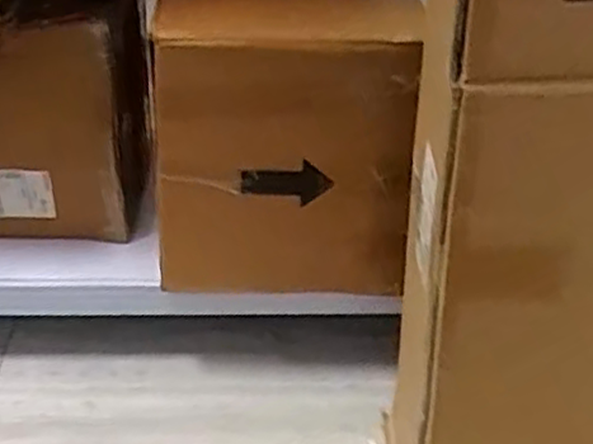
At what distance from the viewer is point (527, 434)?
79.9cm

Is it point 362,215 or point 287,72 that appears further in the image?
point 362,215

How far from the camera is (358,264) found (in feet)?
3.308

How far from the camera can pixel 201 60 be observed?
84.2cm

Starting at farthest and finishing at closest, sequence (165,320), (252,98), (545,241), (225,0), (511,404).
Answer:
(165,320) → (225,0) → (252,98) → (511,404) → (545,241)

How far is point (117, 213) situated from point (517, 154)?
61.7cm

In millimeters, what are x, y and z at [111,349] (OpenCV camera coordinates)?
(-254, 175, 1124)

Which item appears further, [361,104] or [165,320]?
[165,320]

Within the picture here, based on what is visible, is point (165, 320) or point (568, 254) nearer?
point (568, 254)

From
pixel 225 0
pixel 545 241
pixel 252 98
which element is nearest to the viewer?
pixel 545 241

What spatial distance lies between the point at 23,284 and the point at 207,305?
23.7 centimetres

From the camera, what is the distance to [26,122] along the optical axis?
106.0 cm

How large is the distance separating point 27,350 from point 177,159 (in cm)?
37.8

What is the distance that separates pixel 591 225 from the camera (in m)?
0.672

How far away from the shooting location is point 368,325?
111.2 centimetres

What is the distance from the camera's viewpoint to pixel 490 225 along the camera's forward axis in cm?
67.5

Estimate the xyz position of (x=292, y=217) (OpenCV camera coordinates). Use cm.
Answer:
(-0.5, -0.5, 97.3)

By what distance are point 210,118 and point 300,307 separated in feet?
0.981

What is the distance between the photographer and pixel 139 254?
1.081m

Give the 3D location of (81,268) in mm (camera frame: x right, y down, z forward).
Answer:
(-280, 60, 1064)

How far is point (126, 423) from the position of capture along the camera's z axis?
3.435 feet

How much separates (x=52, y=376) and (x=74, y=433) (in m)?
0.094

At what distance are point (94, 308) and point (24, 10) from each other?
15.20 inches
